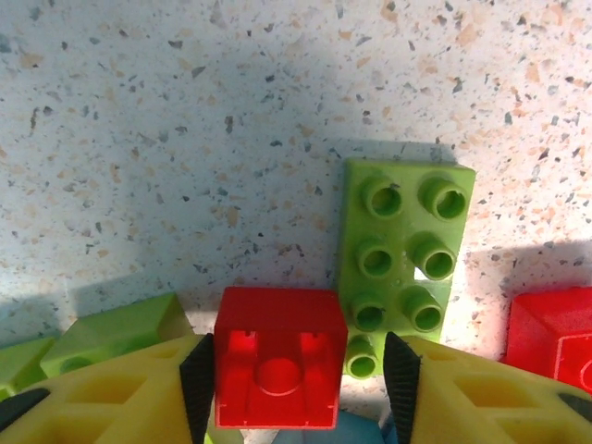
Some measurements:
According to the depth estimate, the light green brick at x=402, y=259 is 9.6 cm from the camera.
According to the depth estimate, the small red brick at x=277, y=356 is 8.7 cm from the camera.
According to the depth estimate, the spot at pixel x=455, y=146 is 9.6 cm from the camera.
